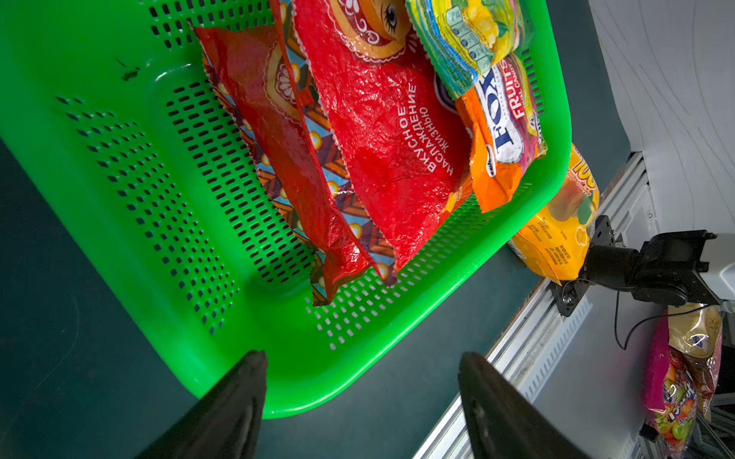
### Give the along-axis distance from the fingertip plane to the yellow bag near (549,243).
7.9in from the fingertips.

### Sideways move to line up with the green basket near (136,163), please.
It comes to 5.2in to the left.

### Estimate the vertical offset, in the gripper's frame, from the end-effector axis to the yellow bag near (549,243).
Move 2.8in down.

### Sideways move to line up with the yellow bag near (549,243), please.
Just about 8.8in to the right.

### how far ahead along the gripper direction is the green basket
That'd be 3.4in.

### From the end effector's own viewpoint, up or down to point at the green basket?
It's up.

